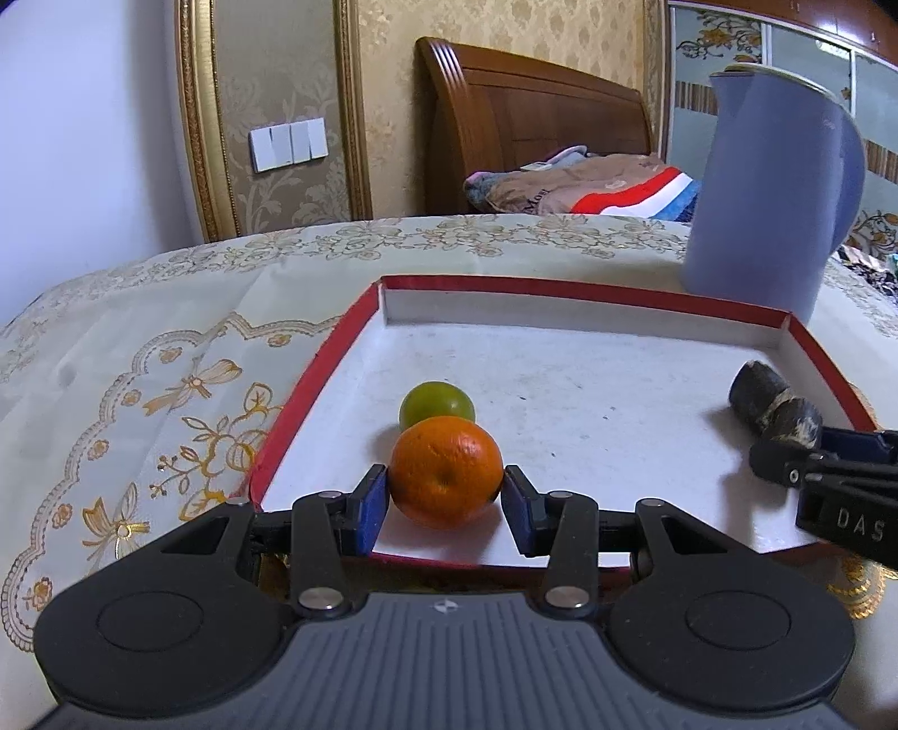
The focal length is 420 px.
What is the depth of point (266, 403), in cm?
23.2
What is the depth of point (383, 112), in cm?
90.1
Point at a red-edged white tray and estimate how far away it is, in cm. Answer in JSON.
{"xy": [590, 298], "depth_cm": 26.7}
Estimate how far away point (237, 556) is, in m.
0.07
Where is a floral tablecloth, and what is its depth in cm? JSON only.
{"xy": [141, 393], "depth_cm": 23.9}
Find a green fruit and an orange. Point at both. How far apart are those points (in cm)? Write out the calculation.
Green fruit: at (436, 404), depth ≈ 17.3 cm
Orange: at (445, 472), depth ≈ 13.4 cm
Gap in the image plane ≈ 2.0 cm
Depth gap = 17.3 - 13.4 = 3.9 cm
Distance = √(gap in the image plane² + depth gap²) = √(2.0² + 3.9²) = 4.4 cm
